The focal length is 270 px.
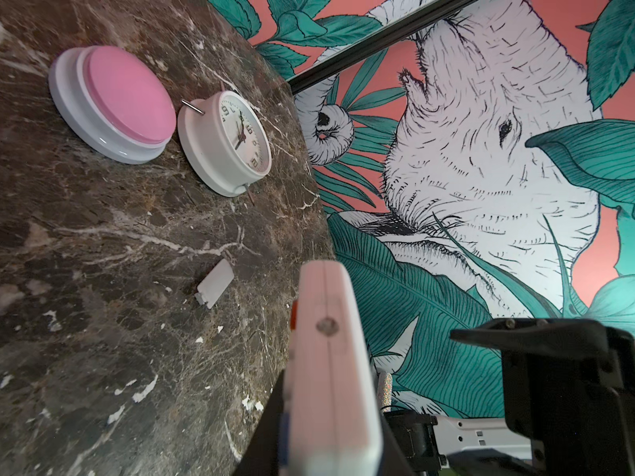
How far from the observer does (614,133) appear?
0.561 m

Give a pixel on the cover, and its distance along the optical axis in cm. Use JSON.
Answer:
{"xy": [215, 288], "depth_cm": 27.8}

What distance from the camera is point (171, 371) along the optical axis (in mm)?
223

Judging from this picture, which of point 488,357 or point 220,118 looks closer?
point 220,118

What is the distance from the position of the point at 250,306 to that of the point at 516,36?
80.2 cm

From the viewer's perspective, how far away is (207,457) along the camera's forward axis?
235 millimetres

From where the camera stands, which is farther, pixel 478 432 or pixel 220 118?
pixel 478 432

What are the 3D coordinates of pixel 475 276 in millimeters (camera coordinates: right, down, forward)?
(402, 89, 680)

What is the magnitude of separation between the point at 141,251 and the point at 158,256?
1.6 centimetres

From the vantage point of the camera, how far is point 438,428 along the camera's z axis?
0.428m

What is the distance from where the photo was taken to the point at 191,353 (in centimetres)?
24.4

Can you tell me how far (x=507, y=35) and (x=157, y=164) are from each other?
793mm

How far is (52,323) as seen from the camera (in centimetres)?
16.2

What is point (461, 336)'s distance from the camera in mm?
161

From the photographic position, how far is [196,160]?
288mm

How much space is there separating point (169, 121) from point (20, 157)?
104 millimetres

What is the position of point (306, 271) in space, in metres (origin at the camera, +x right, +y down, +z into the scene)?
(-0.003, 0.009, 0.077)

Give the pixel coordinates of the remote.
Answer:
(329, 371)

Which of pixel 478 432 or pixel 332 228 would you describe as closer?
pixel 478 432
